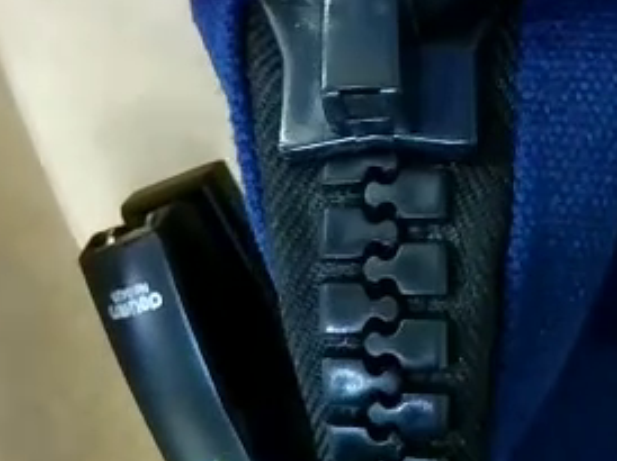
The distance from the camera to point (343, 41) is 7.7 centimeters.
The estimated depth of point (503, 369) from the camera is 8.8 centimeters.
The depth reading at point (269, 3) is 8.4 centimeters.
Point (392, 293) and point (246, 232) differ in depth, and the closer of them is point (392, 293).
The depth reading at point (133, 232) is 18.7 centimeters.
